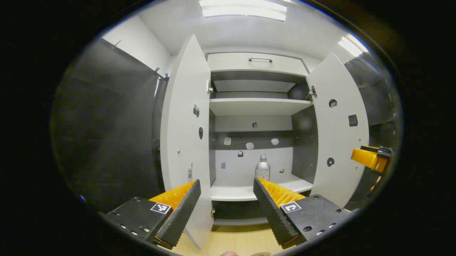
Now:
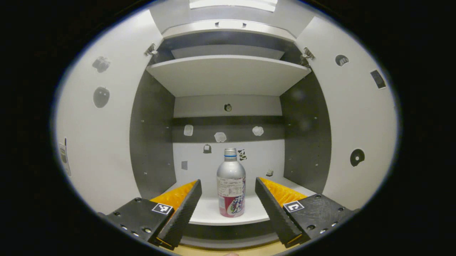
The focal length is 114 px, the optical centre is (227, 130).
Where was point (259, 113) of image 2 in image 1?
[276, 129]
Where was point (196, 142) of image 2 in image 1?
[232, 149]
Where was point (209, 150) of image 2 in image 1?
[242, 155]
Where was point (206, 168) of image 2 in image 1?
[239, 167]
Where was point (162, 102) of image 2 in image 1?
[211, 122]
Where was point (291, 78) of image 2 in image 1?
[299, 107]
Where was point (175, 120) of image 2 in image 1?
[217, 133]
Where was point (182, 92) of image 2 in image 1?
[222, 113]
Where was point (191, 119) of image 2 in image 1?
[229, 133]
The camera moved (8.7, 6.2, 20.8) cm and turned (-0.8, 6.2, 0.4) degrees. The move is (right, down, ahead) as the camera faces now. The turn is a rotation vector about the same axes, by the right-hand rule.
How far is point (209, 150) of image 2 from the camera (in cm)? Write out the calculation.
Same point in image 1: (242, 155)
Lens distortion: small
Corrected for the turn = (242, 155) rotated by (0.8, -6.2, -0.4) degrees = (230, 153)
Shift in x = 230 - 209 = 21 px
Pixels from centre = 230 - 227 = 3 px
Depth = (focal length · move right - pixels from centre · move ahead) / shift = (114 · 8.7 - 3 · 20.8) / 21 = (991.8 - 62.4) / 21 = 929.4 / 21 = 44.3 cm
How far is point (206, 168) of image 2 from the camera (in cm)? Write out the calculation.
Same point in image 1: (239, 167)
Lens distortion: too large to triangulate
Depth ≈ 43.1 cm
